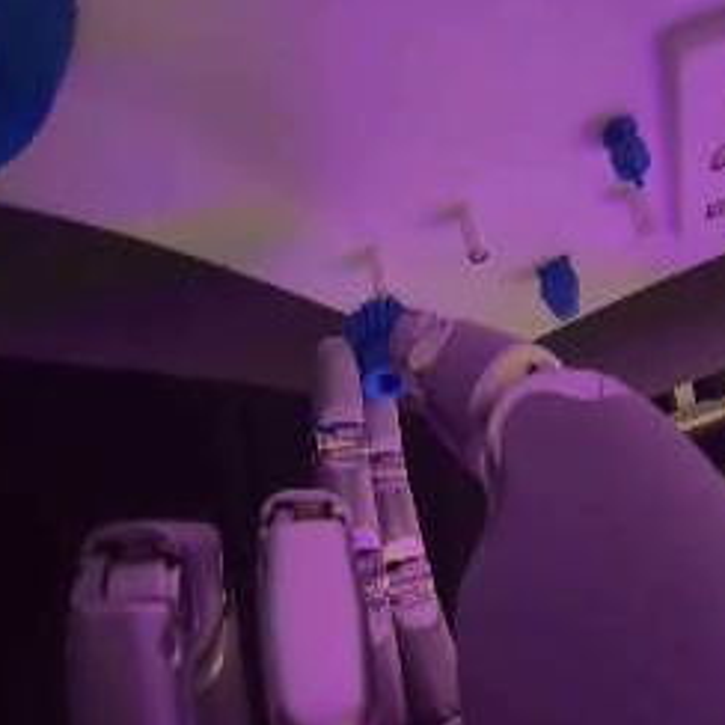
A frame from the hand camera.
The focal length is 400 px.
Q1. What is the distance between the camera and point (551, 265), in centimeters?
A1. Approx. 19.5 cm

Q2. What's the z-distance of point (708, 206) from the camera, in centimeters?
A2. Approx. 14.5 cm

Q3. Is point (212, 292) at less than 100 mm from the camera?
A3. No

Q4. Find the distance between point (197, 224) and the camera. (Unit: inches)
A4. Approx. 5.7 in

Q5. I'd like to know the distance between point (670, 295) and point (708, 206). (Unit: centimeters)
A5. Approx. 11.8 cm

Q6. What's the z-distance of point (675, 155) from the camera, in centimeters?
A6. Approx. 12.5 cm

